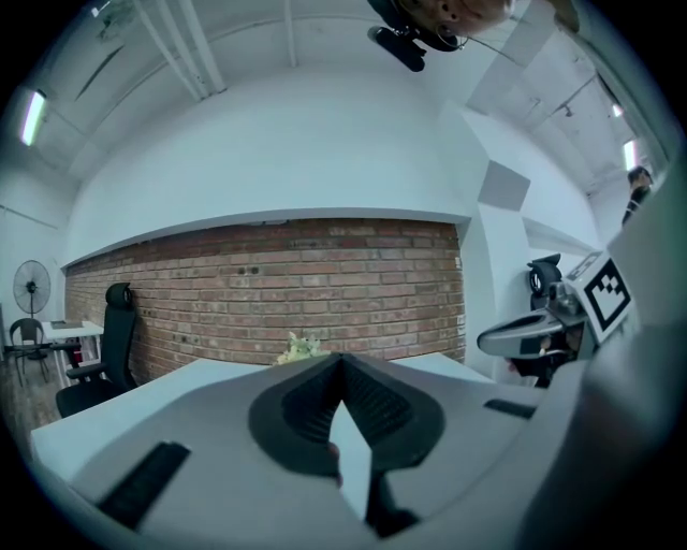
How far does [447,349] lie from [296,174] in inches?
43.79

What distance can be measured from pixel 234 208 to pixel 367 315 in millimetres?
751

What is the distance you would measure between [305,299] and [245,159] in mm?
753

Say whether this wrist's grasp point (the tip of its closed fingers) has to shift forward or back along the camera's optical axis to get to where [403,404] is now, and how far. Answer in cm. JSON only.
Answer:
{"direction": "back", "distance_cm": 6.3}

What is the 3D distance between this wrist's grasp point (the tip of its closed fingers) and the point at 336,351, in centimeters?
63.7

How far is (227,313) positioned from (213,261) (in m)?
0.274

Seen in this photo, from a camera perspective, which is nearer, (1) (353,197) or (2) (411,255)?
(1) (353,197)

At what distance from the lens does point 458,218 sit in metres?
0.691

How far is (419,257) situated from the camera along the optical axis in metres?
0.760

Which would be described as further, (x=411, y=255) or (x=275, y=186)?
(x=411, y=255)

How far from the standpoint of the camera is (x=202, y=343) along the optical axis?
63.2cm

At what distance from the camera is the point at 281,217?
26.32 inches

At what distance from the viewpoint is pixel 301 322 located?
684 millimetres

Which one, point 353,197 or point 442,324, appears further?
point 442,324

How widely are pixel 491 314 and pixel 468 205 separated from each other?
543 mm

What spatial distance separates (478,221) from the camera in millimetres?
629

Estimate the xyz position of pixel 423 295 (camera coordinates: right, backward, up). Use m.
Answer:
(0.393, -0.735, -0.106)

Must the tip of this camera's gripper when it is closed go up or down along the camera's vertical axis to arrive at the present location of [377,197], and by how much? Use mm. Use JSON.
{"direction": "up", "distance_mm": 380}

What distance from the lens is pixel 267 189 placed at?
61.3 centimetres

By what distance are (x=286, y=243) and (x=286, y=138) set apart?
557 millimetres

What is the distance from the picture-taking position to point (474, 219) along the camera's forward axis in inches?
25.51

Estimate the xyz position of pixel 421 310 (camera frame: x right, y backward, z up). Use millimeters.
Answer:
(379, -725, -178)

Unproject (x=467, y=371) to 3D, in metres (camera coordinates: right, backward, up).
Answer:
(0.471, -0.466, -0.366)

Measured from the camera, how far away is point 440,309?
2.400ft

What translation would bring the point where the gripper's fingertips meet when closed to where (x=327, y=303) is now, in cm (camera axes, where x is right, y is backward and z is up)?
(-7.3, -59.3, -7.6)
